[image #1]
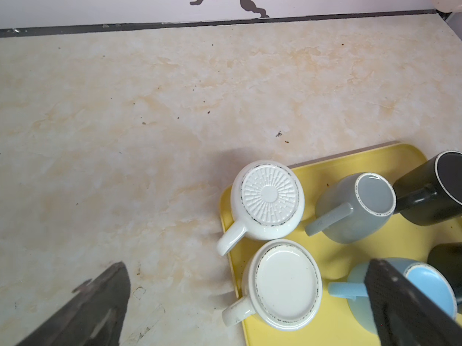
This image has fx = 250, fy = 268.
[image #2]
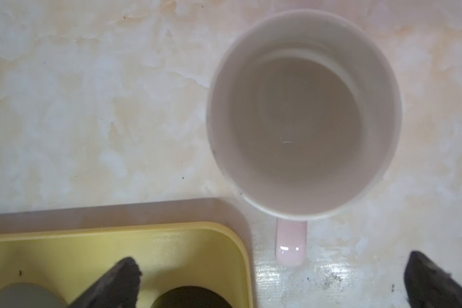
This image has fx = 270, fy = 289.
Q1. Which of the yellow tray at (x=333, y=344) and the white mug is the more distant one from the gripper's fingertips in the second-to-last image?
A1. The yellow tray

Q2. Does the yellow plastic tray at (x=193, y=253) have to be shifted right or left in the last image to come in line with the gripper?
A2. Right

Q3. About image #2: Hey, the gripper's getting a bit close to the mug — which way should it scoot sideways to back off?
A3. Left

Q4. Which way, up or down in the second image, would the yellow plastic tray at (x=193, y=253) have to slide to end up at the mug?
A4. Up

